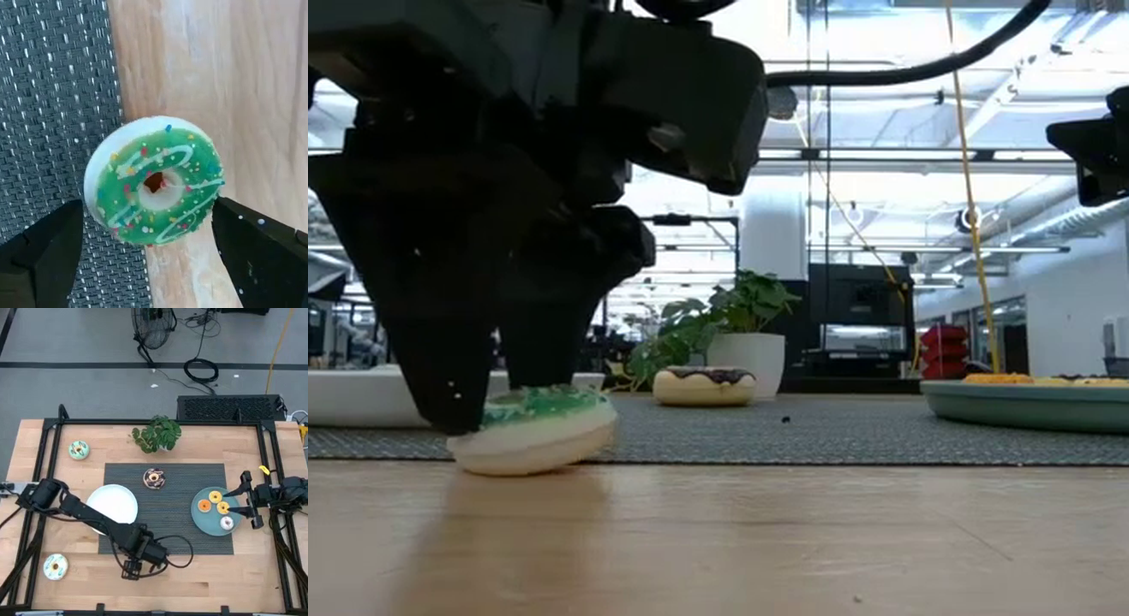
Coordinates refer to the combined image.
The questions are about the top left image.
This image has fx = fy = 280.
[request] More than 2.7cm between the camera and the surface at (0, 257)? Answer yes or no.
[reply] Yes
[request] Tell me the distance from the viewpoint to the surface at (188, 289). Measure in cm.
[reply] I'd estimate 14.4cm.
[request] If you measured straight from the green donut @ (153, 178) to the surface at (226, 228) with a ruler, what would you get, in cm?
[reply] Approximately 3.0cm.
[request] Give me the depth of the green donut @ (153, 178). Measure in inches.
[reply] About 4.0in from the camera.
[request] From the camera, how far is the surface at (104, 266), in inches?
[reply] About 5.1in.
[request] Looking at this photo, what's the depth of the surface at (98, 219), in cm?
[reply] It's about 9.5cm away.
